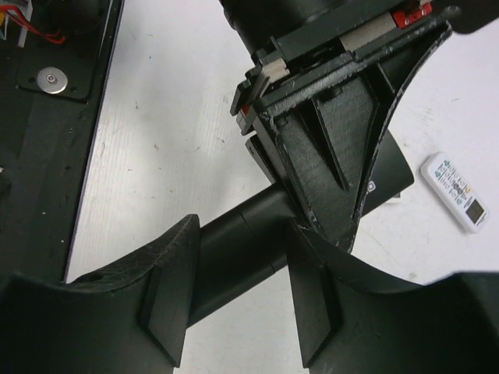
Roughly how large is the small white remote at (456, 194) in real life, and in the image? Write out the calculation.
Actual size ≈ 13.5 cm
Edges: (429, 158), (482, 227)
Size in the image = √((482 − 429)² + (227 − 158)²) = 87 px
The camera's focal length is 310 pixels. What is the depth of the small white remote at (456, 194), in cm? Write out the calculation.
Depth = focal length × actual size / size in the image = 310 × 13.5 / 87 = 48.1 cm
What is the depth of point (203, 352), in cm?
34.6
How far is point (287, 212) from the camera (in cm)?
15.2
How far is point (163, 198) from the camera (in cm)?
35.2
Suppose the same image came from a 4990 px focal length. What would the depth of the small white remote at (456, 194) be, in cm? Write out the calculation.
Depth = focal length × actual size / size in the image = 4990 × 13.5 / 87 = 774.3 cm
